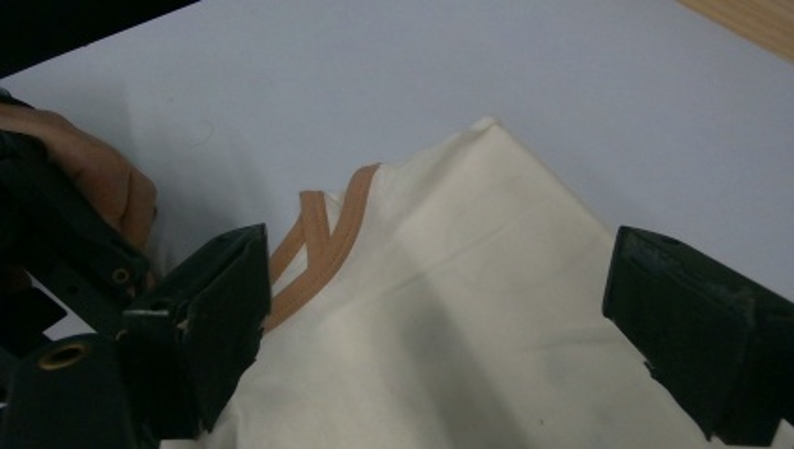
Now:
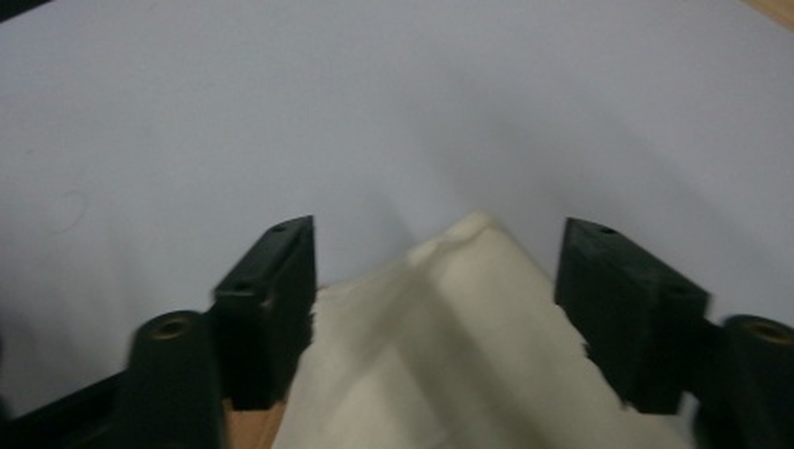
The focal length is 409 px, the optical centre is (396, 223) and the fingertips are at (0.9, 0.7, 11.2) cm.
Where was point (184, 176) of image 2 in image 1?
[284, 112]
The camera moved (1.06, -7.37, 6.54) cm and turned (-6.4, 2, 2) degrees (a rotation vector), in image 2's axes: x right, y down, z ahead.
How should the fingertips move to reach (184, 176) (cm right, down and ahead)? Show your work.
Same point in image 1: (284, 112)
Lens distortion: small
With the camera's turn undone = (284, 112) rotated by (6.4, -2, -2) degrees = (259, 64)
Disparity in y = 64 - 176 = -112 px
Pixels from centre = 64 - 223 = -159 px
Depth = (focal length × move down - pixels from centre × move ahead) / disparity = (409 × (-7.37) - (-159) × 6.54) / (-112) = (-3014.33 - (-1039.86)) / (-112) = -1974.47 / (-112) = 17.6 cm
Right of the camera = (x - centre x) × depth / focal length = (184 - 396) × 17.6 / 409 = -9.1 cm
Down from the camera = (y - centre y) × depth / focal length = (176 - 223) × 17.6 / 409 = -2.0 cm
Offset = (right, down, depth) - fingertips = (-9.1, -2.0, 17.6) - (0.9, 0.7, 11.2) = (-10.0, -2.7, 6.4) cm
If I closed now, would that point be between the fingertips? no
